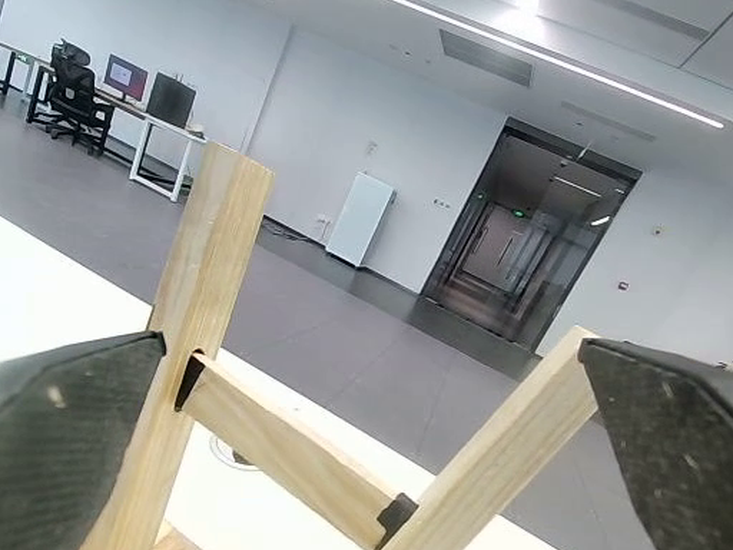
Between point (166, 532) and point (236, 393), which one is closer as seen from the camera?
point (236, 393)

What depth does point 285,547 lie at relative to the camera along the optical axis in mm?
290

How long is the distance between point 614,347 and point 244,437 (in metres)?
0.15

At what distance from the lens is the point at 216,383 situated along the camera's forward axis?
0.624 ft

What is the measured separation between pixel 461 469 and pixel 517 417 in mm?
27

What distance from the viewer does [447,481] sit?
15.0cm

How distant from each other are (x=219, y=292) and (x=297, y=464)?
0.279ft

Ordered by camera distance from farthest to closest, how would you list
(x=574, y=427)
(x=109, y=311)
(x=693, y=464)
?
(x=109, y=311) → (x=574, y=427) → (x=693, y=464)

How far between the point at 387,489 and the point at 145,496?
11.5 cm

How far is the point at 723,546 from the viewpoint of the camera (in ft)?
0.17

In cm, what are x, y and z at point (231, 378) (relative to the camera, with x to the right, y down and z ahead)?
(-6.0, 4.6, 19.1)

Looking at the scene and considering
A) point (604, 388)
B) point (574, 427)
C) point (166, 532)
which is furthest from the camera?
point (166, 532)

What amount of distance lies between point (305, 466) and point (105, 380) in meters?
0.12

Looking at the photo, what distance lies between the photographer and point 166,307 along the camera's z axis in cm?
18.9

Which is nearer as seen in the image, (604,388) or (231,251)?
(604,388)

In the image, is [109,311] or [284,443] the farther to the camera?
[109,311]

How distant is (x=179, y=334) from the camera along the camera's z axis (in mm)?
188

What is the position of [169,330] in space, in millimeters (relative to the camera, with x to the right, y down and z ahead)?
(-85, 24, 188)

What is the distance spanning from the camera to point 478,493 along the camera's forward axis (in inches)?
5.59

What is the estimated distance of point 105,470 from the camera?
70 mm

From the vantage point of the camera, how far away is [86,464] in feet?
0.21

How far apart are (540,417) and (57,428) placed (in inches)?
5.17

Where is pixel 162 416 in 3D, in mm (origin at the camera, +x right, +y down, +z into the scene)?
(-90, 62, 189)
